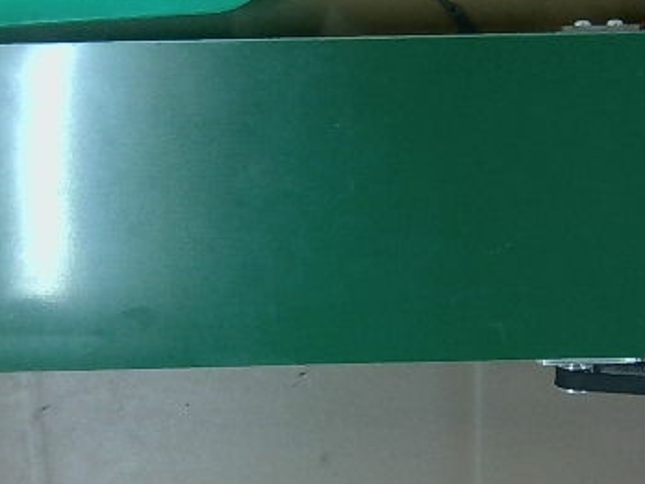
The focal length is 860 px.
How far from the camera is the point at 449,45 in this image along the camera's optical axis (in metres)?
0.373

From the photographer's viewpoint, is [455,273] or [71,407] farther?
[71,407]

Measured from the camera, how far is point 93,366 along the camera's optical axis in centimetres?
41.7

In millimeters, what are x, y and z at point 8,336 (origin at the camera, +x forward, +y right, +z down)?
(419, -144, 44)

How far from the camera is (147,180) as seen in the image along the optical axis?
0.399 metres

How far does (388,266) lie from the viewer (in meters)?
0.393

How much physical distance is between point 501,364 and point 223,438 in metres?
0.164

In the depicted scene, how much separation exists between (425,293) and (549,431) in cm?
14.1

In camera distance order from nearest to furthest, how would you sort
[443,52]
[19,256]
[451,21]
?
1. [443,52]
2. [19,256]
3. [451,21]

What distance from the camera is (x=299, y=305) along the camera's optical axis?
1.317ft

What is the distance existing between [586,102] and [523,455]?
0.213m

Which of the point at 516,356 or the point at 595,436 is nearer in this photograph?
the point at 516,356

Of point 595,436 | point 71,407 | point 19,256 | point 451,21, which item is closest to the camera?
point 19,256

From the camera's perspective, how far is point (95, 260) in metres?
0.408

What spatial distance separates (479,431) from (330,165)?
0.187 m

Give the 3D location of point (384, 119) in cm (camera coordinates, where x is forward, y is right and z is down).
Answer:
(38.2, 2.8, -5.4)

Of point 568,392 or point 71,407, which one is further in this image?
point 71,407

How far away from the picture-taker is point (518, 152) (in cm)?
37.8

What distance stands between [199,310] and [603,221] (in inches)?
7.50

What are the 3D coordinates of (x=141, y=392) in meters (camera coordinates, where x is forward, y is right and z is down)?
(0.496, -0.100, 0.085)

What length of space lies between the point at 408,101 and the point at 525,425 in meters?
0.206

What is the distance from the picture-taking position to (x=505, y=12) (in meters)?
0.437

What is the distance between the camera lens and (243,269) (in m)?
0.402
